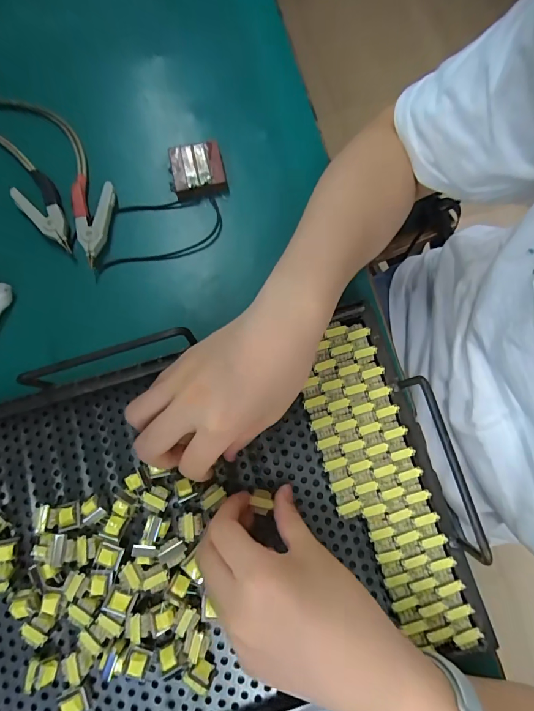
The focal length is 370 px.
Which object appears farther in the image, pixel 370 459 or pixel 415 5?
pixel 370 459

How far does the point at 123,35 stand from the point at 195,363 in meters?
0.462

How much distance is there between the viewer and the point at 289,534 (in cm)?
24.2

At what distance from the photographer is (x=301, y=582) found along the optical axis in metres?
0.205

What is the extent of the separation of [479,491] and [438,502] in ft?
0.545

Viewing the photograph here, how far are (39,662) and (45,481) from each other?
0.398ft

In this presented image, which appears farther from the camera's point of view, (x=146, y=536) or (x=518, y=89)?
(x=146, y=536)

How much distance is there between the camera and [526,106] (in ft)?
0.698

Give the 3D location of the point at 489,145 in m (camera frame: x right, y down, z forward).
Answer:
(0.150, -0.142, 0.248)

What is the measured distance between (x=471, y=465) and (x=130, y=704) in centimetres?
37.1

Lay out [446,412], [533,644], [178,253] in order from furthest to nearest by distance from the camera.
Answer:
[533,644] > [446,412] > [178,253]

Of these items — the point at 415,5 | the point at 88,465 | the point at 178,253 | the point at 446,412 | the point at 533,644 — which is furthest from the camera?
the point at 533,644

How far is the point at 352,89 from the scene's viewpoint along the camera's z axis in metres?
0.295

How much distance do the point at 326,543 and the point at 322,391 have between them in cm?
11.8

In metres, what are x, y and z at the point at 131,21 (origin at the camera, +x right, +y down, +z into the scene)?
(-0.158, -0.391, 0.429)

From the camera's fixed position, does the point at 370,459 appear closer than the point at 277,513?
No

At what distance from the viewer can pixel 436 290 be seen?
0.439 m

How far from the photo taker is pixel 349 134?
37.2 cm

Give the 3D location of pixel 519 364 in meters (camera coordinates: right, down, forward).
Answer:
(0.210, 0.008, 0.305)

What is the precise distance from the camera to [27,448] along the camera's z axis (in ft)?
0.977

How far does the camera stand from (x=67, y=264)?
332 mm

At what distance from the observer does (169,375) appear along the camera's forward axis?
0.242m

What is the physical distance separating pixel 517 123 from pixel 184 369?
0.254m
